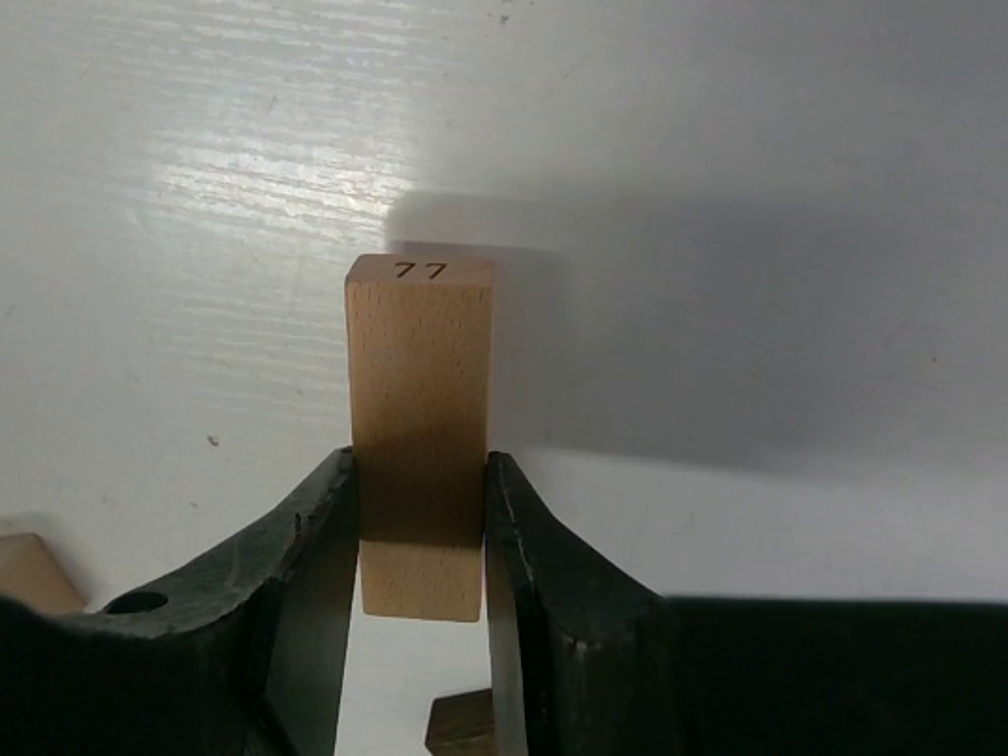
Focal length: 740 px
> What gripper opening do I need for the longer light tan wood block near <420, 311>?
0.024 m
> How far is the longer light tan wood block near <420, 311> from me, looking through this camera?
0.120 m
